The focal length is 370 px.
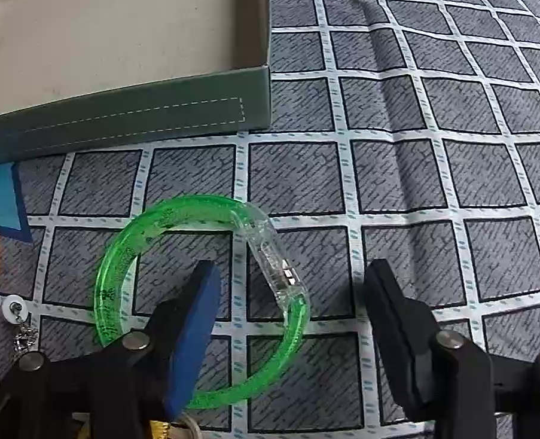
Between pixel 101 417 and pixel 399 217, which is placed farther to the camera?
pixel 399 217

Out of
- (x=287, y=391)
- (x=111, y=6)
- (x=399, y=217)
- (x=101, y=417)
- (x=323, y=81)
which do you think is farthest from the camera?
(x=111, y=6)

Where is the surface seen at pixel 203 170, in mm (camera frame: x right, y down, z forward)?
(-28, -20, 150)

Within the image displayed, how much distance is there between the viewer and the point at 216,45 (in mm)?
181

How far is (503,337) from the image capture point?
0.369 feet

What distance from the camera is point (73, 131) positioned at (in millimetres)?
143

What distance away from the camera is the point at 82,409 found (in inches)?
2.70

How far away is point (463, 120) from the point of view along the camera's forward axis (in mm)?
154

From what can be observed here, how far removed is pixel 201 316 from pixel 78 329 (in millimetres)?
63

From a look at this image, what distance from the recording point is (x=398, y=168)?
0.146 meters

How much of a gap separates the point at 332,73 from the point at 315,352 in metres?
0.128

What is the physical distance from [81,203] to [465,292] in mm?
160

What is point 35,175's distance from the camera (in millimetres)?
154

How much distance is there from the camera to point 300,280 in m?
0.121

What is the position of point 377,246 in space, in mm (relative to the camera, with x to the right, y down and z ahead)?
(39, 10, 131)

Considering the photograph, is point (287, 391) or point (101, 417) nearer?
point (101, 417)

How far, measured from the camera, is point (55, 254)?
0.137 m

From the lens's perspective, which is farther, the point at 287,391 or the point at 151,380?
the point at 287,391

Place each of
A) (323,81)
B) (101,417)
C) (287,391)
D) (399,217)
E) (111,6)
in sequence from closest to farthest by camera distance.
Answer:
(101,417) → (287,391) → (399,217) → (323,81) → (111,6)

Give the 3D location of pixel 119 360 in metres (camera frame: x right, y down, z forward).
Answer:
(-0.033, 0.032, 0.072)

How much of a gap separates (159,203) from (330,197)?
0.223ft

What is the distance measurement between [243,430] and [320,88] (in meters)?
0.148
